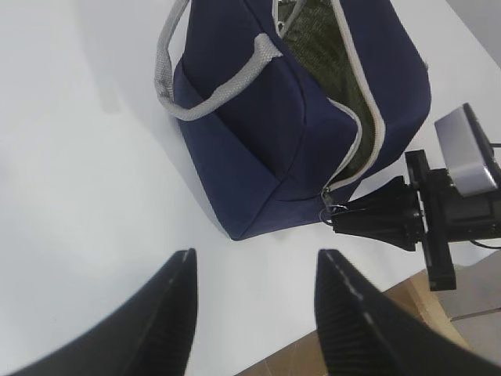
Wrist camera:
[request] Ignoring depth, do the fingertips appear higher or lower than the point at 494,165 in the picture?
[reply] lower
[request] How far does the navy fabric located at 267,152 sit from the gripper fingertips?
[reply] 0.200 m
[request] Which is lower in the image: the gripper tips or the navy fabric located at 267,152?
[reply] the gripper tips
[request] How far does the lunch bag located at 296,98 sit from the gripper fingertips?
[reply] 0.168 m
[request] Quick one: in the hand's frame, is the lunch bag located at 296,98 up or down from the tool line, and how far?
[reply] 0.027 m up
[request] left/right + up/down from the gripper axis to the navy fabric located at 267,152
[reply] 0.010 m right, then 0.022 m down
